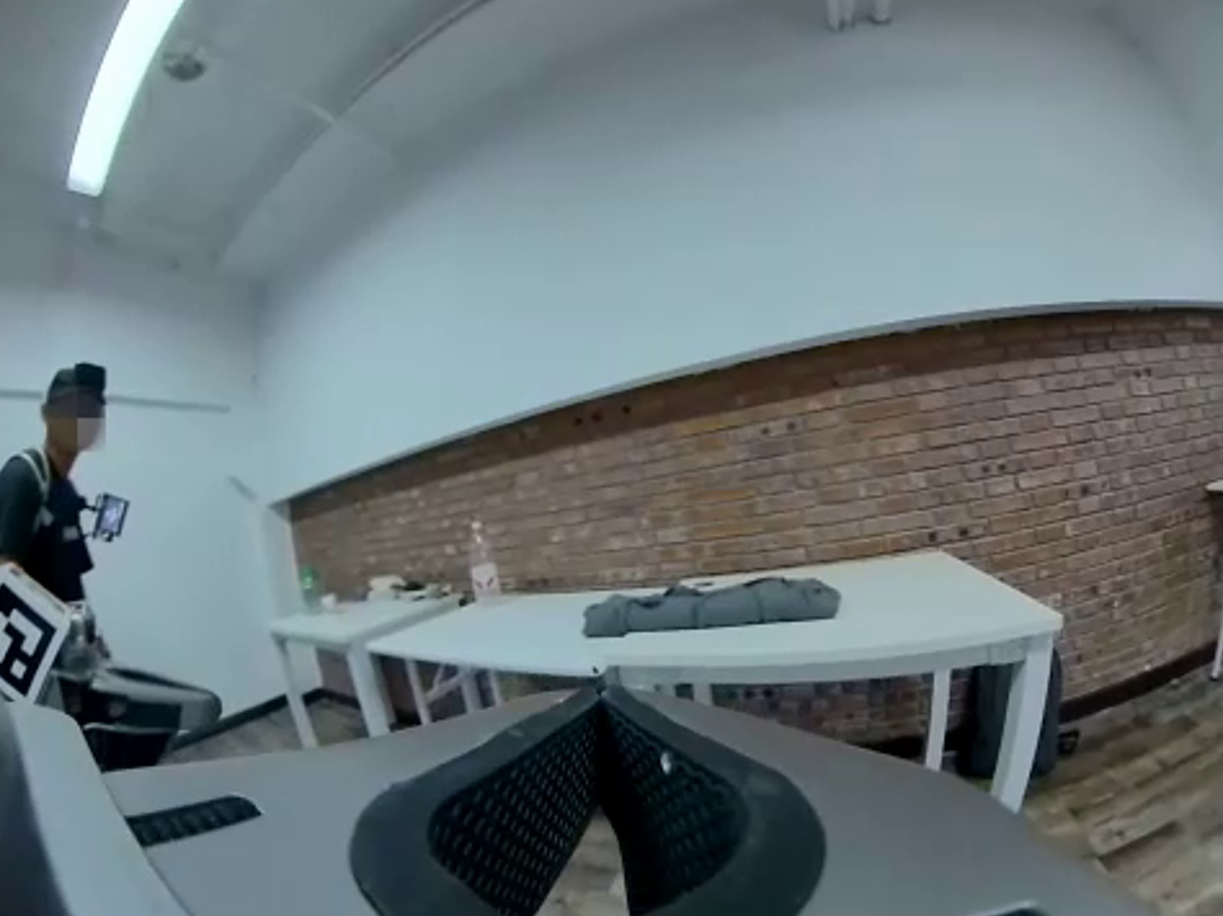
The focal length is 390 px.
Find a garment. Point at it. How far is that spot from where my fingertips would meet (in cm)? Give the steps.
Where the fingertips would meet: at (576, 688), depth: about 10.7 cm
Garment: at (710, 602), depth: about 76.6 cm
Forward = object depth - fingertip depth = 76.6 - 10.7 = 65.9 cm
Right of the fingertips: about 23.1 cm
Down from the fingertips: about 14.5 cm
Total distance = sqrt(forward^2 + right^2 + down^2) = sqrt(65.9^2 + 23.1^2 + 14.5^2) = 71.3 cm
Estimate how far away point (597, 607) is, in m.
0.88
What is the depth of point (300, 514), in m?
2.28
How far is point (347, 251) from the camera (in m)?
1.80
